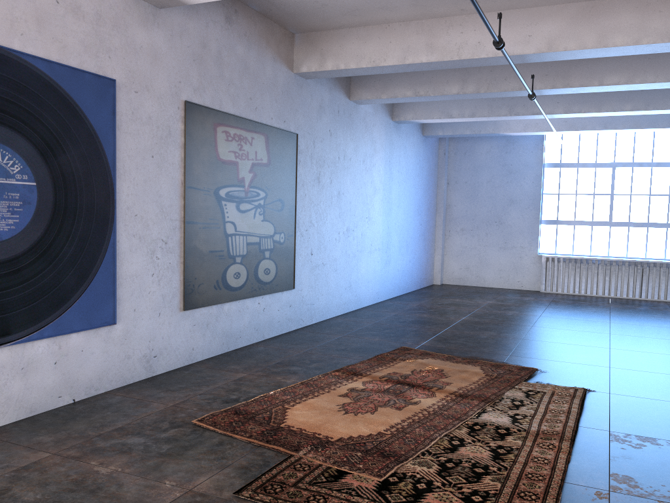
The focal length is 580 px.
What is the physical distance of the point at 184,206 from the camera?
586cm

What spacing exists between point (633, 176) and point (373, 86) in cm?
700

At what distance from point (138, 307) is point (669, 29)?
594 centimetres

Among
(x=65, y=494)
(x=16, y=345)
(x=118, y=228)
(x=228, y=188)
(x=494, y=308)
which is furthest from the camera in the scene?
(x=494, y=308)

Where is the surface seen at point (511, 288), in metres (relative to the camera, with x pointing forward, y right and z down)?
(13.96, 3.67, 0.59)

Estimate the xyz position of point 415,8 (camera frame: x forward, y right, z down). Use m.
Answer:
(6.58, 0.63, -2.90)

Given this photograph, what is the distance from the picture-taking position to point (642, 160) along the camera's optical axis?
12.8 metres

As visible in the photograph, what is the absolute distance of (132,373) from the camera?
5.35 meters

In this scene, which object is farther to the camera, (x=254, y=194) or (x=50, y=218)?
(x=254, y=194)

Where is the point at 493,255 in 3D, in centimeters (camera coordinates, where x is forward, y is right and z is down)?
(1409, 326, -20)

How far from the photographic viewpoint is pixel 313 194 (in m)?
8.39

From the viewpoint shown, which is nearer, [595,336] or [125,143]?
[125,143]

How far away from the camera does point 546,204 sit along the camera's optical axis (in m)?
13.6

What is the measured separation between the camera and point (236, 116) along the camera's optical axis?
6556 mm

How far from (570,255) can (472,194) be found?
8.89ft

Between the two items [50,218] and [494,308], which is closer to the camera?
[50,218]

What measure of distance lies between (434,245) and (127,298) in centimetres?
993

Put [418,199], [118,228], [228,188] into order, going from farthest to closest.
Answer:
[418,199] → [228,188] → [118,228]

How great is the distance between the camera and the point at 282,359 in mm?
6413

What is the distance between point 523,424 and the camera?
449 cm

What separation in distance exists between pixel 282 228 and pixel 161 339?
2.46 meters

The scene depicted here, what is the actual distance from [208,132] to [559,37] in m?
3.94

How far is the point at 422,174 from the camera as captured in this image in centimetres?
1311
